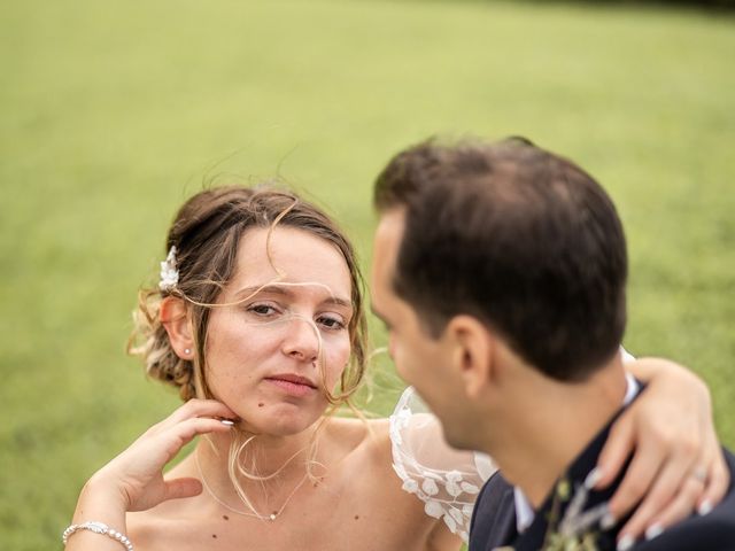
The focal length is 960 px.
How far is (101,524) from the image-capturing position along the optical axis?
10.6 feet

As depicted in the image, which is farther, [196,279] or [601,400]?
[196,279]

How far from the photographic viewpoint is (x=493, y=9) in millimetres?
23016

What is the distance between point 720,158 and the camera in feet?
36.7

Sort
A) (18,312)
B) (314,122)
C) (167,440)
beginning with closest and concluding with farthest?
1. (167,440)
2. (18,312)
3. (314,122)

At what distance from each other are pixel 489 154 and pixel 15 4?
24.3 m

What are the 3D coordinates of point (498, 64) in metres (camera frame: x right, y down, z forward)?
(2.38, -3.81, 17.38)

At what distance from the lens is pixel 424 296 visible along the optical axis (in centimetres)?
217

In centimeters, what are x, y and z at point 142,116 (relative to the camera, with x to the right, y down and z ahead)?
(-363, -257, 1555)

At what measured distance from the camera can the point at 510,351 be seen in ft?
6.95

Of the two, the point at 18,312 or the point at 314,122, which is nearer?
the point at 18,312

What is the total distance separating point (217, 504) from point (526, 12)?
807 inches

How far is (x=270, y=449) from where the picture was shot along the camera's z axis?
12.1ft

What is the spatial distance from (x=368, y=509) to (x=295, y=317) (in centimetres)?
91

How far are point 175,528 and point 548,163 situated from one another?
90.2 inches

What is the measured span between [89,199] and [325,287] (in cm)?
942

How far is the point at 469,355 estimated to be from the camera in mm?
2154

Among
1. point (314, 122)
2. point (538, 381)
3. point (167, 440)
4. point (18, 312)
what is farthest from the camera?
point (314, 122)

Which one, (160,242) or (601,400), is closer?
(601,400)

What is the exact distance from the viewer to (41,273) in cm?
998

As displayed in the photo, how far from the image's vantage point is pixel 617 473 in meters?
2.18

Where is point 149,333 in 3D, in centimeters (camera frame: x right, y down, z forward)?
(-93, 25, 410)

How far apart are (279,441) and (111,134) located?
39.1 ft
